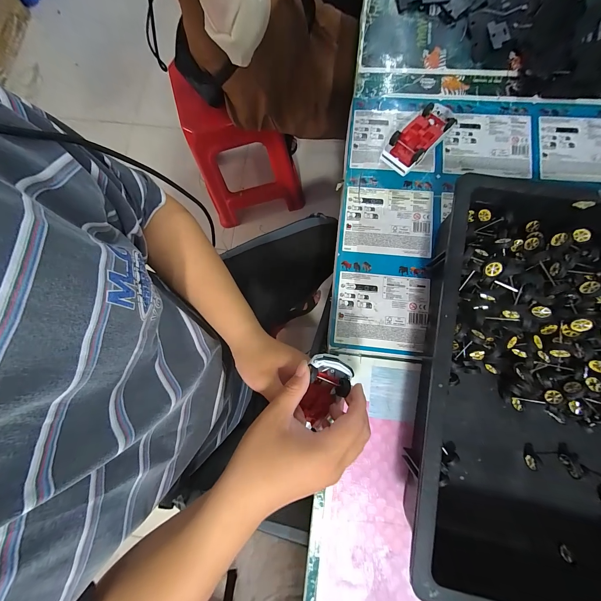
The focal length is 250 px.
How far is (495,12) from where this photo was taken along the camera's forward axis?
0.43 metres

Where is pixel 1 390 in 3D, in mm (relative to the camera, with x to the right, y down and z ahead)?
(-168, 50, 143)

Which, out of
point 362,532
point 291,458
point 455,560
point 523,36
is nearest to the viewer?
point 291,458

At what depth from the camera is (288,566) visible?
2.621 feet

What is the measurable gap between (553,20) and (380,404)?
2.166ft

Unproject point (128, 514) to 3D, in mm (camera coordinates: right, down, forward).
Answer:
(-151, 188, 224)

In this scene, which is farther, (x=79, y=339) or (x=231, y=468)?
(x=231, y=468)

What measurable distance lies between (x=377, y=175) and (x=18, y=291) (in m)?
0.44

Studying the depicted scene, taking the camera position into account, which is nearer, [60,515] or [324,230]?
[60,515]

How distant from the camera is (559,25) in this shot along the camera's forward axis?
1.320 feet

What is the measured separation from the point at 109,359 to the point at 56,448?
0.06 metres

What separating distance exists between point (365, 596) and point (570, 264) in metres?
0.47

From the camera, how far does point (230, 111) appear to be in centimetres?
68.4

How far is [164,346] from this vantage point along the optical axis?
0.973 feet

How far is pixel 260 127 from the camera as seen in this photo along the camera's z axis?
0.70m

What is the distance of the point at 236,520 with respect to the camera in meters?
0.20

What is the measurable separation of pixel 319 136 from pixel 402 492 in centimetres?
86.9

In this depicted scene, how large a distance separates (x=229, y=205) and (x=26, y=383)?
994 millimetres

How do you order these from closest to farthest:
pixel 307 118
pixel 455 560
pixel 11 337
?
pixel 11 337 < pixel 455 560 < pixel 307 118

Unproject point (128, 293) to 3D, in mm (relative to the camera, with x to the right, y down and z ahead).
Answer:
(-152, -6, 225)

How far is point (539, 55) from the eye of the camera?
41.2 cm

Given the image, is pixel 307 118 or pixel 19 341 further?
pixel 307 118

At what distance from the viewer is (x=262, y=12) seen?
43.6cm
